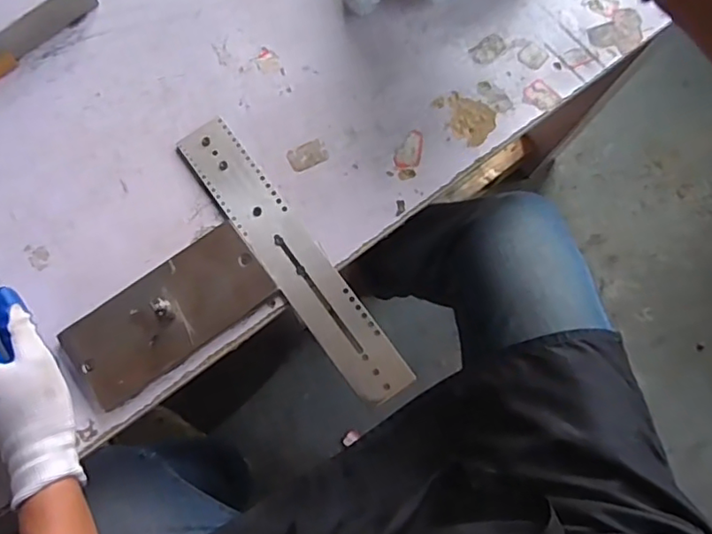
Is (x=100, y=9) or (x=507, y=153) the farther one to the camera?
(x=507, y=153)

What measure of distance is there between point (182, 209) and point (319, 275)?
14.1 centimetres

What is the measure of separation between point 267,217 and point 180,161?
0.330 feet

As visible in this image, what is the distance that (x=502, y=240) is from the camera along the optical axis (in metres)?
0.620

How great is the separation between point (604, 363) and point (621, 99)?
34.75 inches

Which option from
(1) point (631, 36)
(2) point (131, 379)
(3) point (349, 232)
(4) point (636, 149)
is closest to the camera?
(2) point (131, 379)

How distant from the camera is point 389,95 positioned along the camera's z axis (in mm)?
567

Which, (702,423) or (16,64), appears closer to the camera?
(16,64)

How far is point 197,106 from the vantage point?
550mm

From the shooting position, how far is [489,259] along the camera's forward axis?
62.5cm

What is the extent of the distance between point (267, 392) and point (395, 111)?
0.729m

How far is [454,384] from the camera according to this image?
1.973 feet

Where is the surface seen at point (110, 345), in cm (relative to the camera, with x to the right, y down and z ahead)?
(-21.1, 6.7, 48.6)

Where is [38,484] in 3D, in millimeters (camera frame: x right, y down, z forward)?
(-232, 160, 409)

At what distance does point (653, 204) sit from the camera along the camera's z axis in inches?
51.07

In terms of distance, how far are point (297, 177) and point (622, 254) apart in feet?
3.122

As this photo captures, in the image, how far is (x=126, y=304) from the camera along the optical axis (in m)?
0.492

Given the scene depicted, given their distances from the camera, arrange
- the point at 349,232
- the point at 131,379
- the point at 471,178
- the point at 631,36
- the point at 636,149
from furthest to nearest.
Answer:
the point at 636,149 → the point at 471,178 → the point at 631,36 → the point at 349,232 → the point at 131,379

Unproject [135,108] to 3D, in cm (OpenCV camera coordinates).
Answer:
(-21.3, -15.3, 54.9)

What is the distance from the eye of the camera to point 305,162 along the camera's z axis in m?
0.545

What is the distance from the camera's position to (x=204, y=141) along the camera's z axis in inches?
21.19

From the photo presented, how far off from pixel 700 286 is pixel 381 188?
3.294 ft

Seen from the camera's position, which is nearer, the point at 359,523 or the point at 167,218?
the point at 167,218
